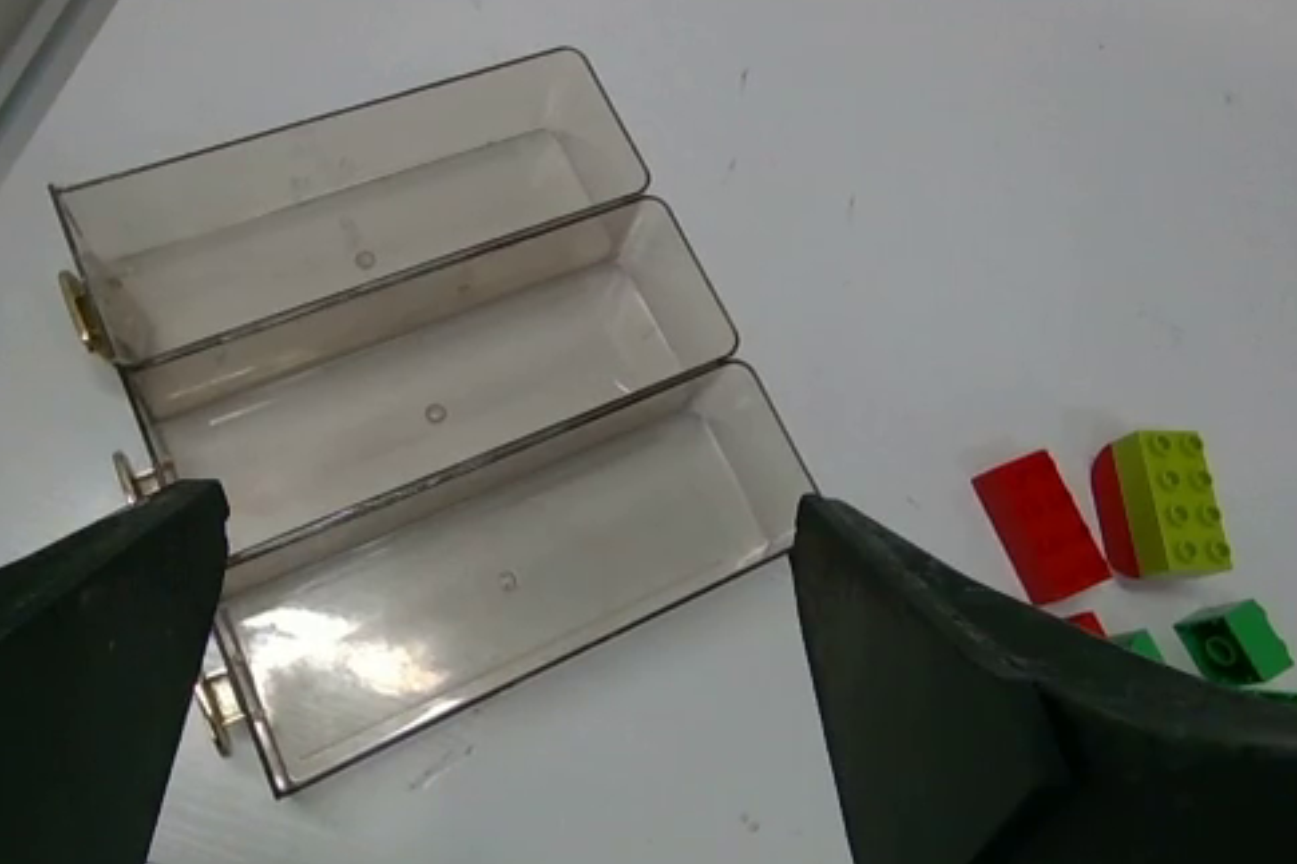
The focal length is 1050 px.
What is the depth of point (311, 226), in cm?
46.5
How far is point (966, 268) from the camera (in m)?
0.528
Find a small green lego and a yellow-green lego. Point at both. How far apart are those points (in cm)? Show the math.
Small green lego: at (1231, 643), depth ≈ 45.4 cm
Yellow-green lego: at (1172, 509), depth ≈ 45.3 cm
Difference across the image ≈ 6.4 cm
Depth difference = 45.4 − 45.3 = 0.1 cm
Distance = √(difference across the image² + depth difference²) = √(6.4² + 0.1²) = 6.4 cm
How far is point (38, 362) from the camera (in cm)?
43.4
